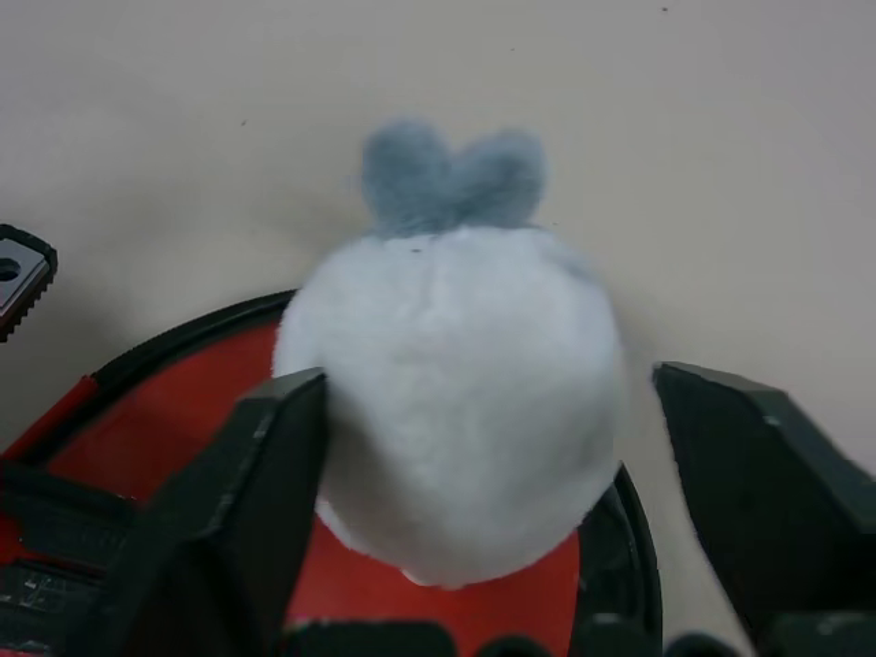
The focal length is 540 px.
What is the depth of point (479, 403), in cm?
8.6
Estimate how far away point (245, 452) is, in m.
0.07
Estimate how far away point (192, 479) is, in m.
0.06
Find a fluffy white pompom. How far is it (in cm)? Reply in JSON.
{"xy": [453, 397], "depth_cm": 8.6}
